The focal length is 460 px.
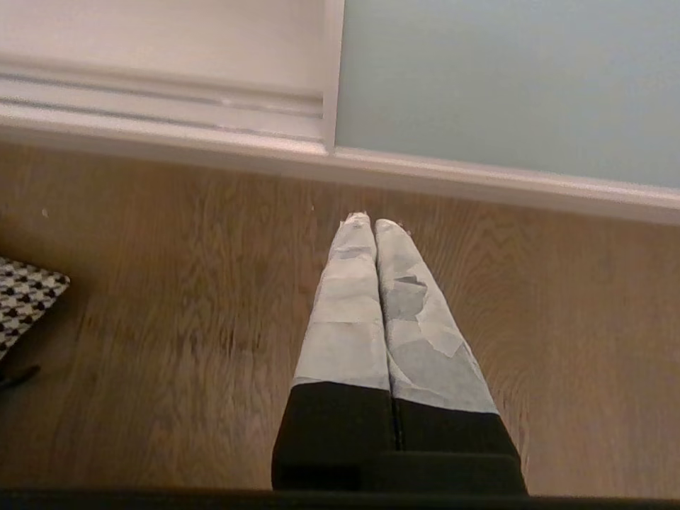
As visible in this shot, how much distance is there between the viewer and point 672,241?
2.406 ft

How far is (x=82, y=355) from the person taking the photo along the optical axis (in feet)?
2.056

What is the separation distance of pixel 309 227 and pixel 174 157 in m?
0.236

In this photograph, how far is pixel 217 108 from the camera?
0.663 m

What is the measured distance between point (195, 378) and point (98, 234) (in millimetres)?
262

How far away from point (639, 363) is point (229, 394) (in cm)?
59.8

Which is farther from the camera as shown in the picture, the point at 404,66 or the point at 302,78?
the point at 302,78

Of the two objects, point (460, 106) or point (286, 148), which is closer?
point (460, 106)

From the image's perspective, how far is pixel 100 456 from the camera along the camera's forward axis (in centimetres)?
59.5

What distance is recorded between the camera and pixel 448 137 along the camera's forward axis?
0.584 meters

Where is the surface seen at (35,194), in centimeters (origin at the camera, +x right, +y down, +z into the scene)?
(-46.8, -9.3, 68.2)

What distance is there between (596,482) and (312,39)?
0.760m

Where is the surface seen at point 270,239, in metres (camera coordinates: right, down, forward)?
(-0.105, -0.023, 0.689)

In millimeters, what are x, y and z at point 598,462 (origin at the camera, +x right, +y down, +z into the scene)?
(361, 289, 641)

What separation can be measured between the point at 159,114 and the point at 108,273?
244 mm

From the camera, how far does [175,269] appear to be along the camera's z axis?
2.188ft

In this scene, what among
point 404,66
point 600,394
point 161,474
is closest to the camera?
point 404,66

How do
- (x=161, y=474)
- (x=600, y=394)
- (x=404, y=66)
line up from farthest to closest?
(x=600, y=394)
(x=161, y=474)
(x=404, y=66)

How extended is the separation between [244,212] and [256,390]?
0.263m

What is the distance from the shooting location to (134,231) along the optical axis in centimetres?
67.8

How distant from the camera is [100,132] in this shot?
657 millimetres

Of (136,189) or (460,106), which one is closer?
(460,106)

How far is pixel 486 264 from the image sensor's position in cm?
70.0
